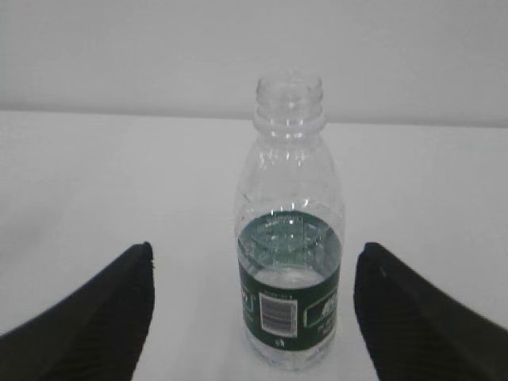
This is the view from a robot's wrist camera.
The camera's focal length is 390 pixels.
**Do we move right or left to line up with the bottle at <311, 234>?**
right

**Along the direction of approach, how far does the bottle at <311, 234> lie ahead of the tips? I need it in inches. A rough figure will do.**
3

